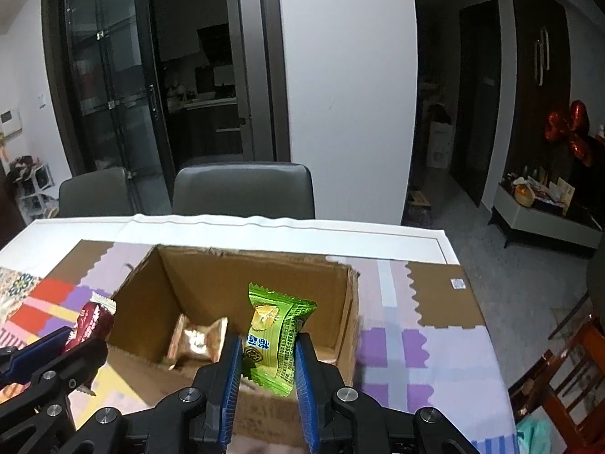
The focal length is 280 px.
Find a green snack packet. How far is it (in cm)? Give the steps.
Position in the image: (273, 335)
Endpoints: (257, 384), (283, 293)
Apparent size = √((283 - 257)² + (384 - 293)²) = 95 px
Real size ≈ 4.0 cm
Distance = focal length · real size / apparent size = 280 · 4.0 / 95 = 11.8 cm
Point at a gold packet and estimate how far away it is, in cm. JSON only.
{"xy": [197, 340], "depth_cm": 33.1}
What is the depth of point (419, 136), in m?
2.766
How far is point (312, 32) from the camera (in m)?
0.874
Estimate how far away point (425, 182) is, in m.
2.527
